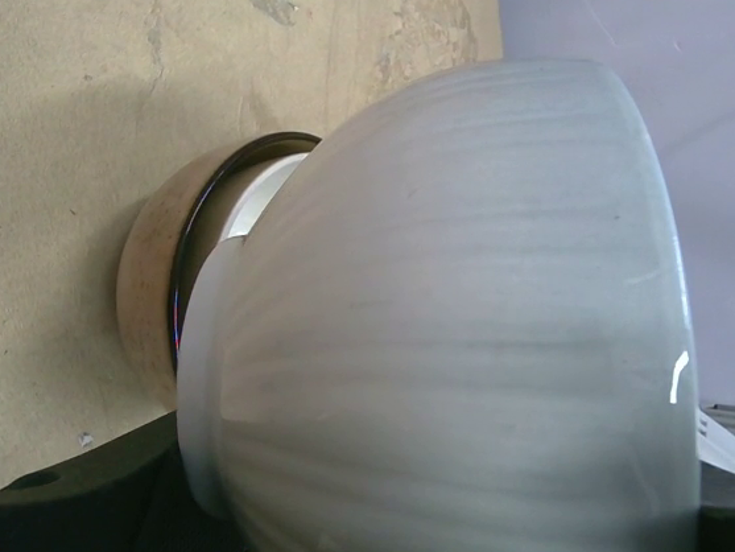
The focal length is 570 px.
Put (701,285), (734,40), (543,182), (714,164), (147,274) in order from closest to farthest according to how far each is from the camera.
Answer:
1. (543,182)
2. (147,274)
3. (734,40)
4. (714,164)
5. (701,285)

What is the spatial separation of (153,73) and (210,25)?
4.2 centimetres

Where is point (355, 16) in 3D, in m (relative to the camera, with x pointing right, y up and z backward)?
(-0.007, 0.166, -0.364)

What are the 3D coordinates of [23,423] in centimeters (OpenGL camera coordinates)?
(-12.1, -5.2, -21.4)

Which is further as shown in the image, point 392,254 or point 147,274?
point 147,274

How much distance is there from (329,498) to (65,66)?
21.1 cm

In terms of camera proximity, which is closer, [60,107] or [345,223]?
[345,223]

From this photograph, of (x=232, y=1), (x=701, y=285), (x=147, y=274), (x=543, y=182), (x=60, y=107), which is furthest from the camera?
(x=701, y=285)

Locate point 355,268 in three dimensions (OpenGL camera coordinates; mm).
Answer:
(-1, 1, -69)

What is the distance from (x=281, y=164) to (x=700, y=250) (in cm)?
56.9

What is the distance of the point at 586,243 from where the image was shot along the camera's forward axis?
0.062 m

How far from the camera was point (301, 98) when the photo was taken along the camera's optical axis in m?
0.327

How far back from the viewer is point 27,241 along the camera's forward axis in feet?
0.691

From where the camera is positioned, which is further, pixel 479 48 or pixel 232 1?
pixel 479 48

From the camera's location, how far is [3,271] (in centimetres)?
20.5

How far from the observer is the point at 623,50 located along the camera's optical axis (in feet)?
1.829

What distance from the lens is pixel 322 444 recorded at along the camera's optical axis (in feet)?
0.220

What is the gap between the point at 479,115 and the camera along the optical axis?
0.240 ft

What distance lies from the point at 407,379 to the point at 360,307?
0.034ft

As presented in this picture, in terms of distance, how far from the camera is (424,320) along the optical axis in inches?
2.50

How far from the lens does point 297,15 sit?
0.319 metres

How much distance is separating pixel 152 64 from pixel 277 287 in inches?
8.16
